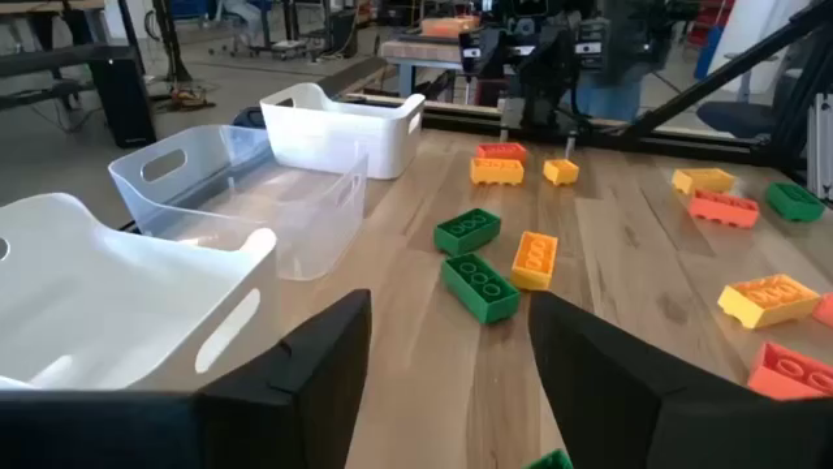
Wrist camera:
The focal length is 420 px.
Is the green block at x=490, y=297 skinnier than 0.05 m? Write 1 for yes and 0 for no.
1

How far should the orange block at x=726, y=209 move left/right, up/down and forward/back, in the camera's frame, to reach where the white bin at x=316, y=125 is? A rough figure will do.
left: 0.47 m, up: 0.11 m, forward: 0.05 m

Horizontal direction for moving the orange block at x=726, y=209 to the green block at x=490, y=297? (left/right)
left

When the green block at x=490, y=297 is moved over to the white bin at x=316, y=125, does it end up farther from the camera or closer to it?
farther

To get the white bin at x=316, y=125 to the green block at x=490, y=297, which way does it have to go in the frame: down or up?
down

